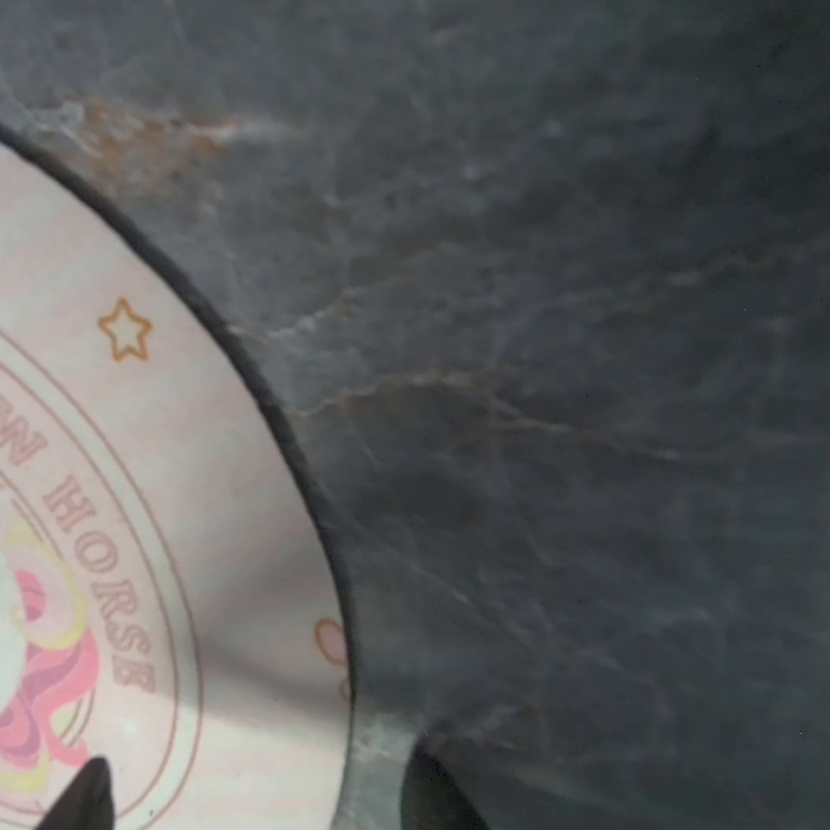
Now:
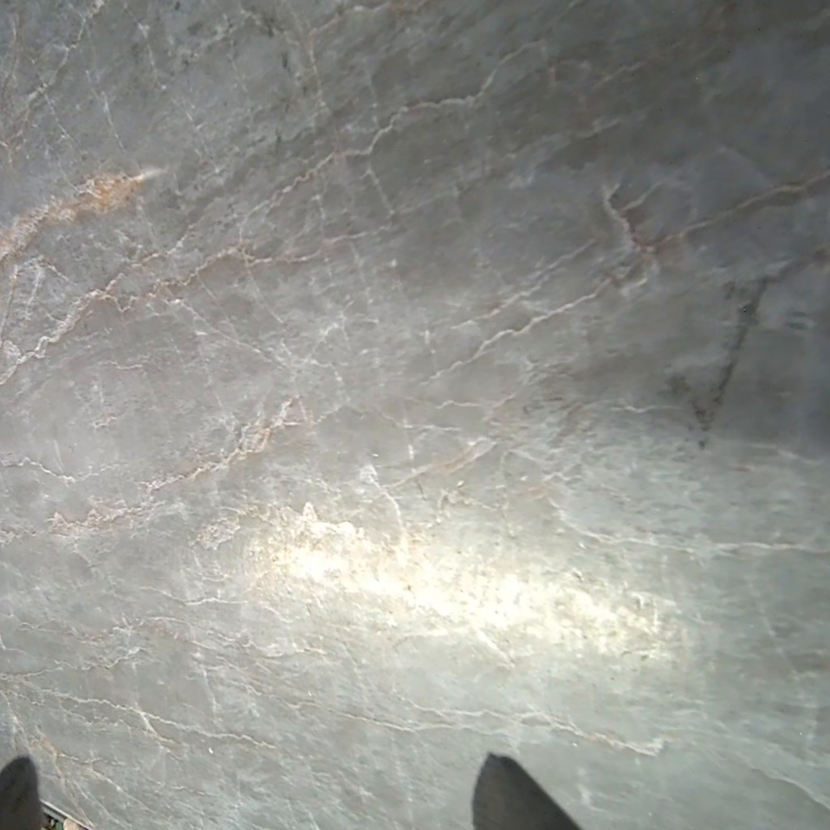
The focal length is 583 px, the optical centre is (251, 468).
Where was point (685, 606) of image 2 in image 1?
out of view
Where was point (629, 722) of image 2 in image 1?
out of view
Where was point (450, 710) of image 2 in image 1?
out of view
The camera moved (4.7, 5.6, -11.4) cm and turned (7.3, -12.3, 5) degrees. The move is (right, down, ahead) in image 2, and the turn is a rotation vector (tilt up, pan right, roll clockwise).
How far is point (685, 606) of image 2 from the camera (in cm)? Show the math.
Match in image 1: out of view, so can't triangulate
Depth by eye ≈ 14.0 cm
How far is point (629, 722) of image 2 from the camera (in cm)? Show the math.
Match in image 1: out of view, so can't triangulate
Depth by eye ≈ 15.4 cm
